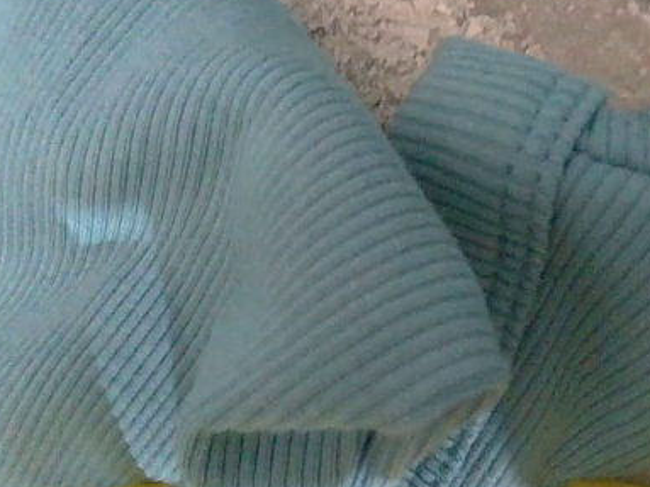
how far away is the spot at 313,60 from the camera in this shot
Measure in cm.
Roughly 8.5 cm from the viewpoint.
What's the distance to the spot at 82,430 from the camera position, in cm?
About 9.4 cm from the camera.
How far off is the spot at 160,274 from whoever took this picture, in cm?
Depth: 9.4 cm.
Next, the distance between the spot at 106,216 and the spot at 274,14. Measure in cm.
I get 3.8 cm.
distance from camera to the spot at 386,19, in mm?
The camera is 101 mm from the spot at 386,19.
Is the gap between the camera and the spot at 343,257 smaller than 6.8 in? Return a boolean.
true
